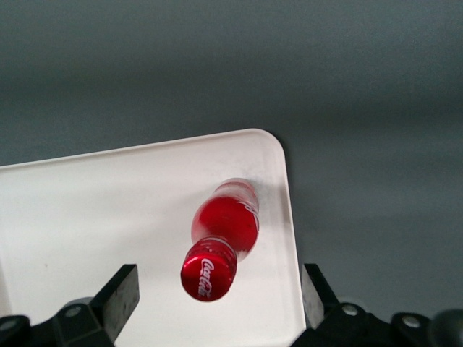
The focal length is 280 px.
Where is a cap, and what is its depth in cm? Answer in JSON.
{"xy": [207, 272], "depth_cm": 14.0}
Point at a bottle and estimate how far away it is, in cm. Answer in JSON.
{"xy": [226, 220], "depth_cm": 18.6}
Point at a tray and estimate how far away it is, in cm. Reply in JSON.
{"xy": [81, 216], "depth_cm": 33.2}
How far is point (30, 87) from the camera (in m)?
0.32
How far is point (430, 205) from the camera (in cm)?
30.9
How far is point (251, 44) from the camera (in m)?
0.30
